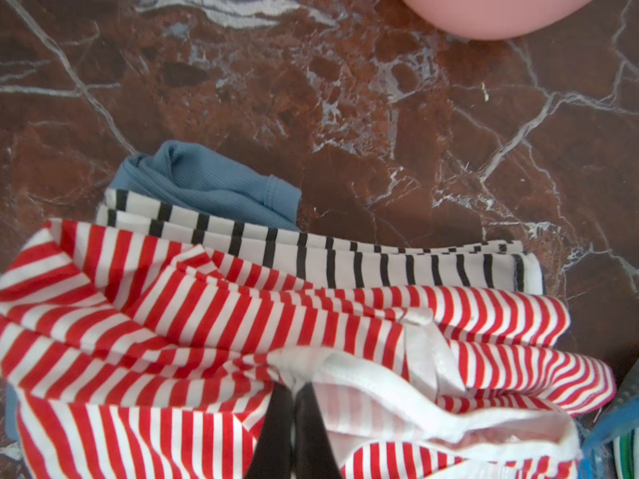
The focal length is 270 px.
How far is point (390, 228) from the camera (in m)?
0.184
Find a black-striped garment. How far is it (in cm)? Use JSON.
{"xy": [325, 254], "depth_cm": 16.2}
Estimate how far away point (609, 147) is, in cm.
20.0
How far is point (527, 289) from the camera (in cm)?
17.3
